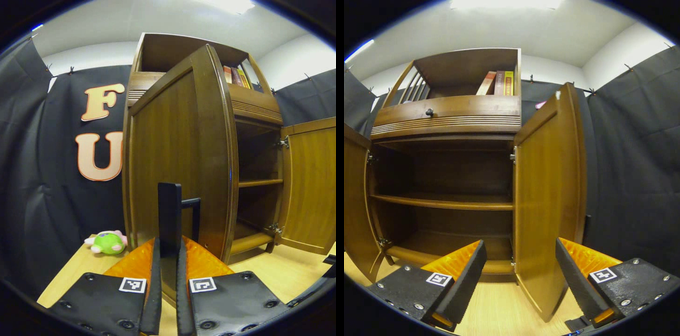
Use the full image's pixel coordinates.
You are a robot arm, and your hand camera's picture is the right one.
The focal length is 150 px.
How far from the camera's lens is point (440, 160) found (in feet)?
2.412

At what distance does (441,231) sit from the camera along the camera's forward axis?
0.715 meters

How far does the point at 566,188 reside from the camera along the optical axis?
162 millimetres

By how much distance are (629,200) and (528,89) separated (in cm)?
115.1

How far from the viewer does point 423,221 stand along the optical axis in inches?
27.94

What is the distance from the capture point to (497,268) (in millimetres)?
420

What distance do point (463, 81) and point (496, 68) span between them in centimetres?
24.8

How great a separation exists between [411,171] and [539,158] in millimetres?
752

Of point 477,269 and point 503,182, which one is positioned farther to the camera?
point 503,182

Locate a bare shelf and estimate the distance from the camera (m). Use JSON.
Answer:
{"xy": [443, 201], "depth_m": 0.419}

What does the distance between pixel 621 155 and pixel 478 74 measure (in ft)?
3.420

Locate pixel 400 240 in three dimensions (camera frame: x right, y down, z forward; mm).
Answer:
(-537, 388, 484)

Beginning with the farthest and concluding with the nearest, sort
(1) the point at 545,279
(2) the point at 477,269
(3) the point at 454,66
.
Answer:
(3) the point at 454,66
(1) the point at 545,279
(2) the point at 477,269

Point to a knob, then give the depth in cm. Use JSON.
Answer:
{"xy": [429, 112], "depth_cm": 38.1}

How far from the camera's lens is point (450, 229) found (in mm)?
723

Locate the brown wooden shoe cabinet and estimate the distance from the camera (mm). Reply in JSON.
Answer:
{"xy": [448, 116], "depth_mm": 405}

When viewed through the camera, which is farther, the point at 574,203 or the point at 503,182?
the point at 503,182

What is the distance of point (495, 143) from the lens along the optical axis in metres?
0.507

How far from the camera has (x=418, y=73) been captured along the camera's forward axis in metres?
0.580

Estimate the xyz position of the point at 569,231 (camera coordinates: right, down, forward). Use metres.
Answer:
(0.065, 0.082, 0.147)
